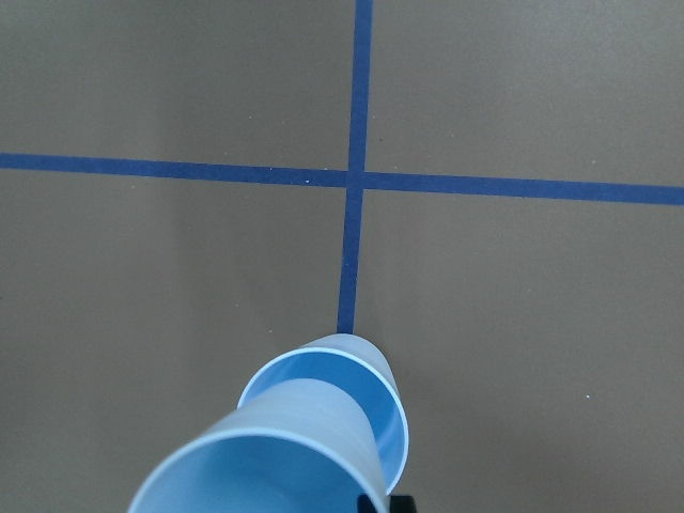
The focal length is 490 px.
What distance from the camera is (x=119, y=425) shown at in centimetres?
32.1

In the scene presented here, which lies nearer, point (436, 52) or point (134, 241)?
point (436, 52)

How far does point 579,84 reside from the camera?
10.62 inches

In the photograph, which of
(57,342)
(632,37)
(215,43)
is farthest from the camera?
(57,342)

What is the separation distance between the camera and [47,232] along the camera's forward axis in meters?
0.323

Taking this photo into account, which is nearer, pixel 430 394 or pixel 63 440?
pixel 430 394

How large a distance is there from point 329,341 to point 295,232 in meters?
0.069

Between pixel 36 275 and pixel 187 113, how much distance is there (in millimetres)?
148

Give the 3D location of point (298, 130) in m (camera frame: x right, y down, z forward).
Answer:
(-0.026, -0.074, 0.294)

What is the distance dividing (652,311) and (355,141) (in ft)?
0.625

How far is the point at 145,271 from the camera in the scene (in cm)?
31.3

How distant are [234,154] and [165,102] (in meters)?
0.056

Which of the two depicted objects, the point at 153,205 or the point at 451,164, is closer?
the point at 451,164

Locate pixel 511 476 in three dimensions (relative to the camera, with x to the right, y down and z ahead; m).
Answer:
(0.098, 0.128, 0.284)

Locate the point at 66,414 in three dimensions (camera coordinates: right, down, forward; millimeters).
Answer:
(-183, 106, 326)

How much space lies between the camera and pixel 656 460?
272 mm

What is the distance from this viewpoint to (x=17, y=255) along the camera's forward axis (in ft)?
1.073

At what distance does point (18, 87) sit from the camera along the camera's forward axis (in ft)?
1.056

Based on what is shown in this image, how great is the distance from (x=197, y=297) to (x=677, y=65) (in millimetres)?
302

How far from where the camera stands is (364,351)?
0.266m

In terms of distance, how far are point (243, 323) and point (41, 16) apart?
0.781 feet

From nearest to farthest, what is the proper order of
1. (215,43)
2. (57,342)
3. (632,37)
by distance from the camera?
(632,37) → (215,43) → (57,342)

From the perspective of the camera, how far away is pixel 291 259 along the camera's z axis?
0.299 m
